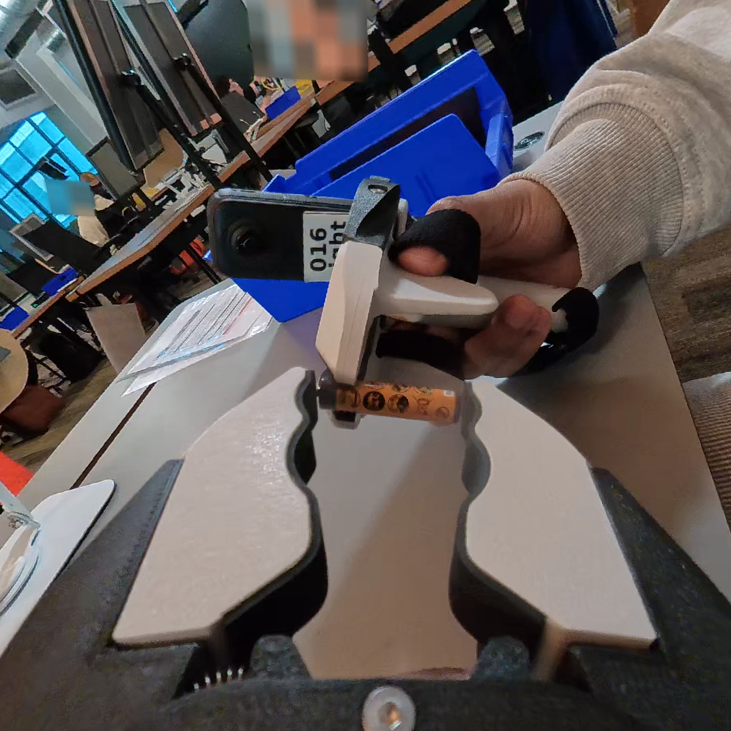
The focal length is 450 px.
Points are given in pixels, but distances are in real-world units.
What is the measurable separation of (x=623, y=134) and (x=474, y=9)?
5.084ft

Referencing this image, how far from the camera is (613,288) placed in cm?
26.8

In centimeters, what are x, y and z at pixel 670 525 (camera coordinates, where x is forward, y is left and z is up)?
(15.4, -11.6, -6.1)

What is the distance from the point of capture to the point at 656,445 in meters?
0.179

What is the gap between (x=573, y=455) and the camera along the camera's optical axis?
0.293ft

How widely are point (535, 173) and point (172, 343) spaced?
62.4 centimetres

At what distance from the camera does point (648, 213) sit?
0.228 metres

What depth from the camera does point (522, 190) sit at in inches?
8.71

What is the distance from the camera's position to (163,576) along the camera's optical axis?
0.228 ft

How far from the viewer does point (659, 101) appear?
0.217 meters

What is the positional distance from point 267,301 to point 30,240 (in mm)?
3312

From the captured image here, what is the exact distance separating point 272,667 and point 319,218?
0.230 meters

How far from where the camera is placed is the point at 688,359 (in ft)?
3.362

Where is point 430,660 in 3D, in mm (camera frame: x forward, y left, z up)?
(166, -27, -119)

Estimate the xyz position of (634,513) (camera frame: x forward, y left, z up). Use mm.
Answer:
(75, -49, -27)

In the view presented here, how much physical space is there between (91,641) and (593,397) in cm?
22.0

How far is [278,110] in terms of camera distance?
428.9cm
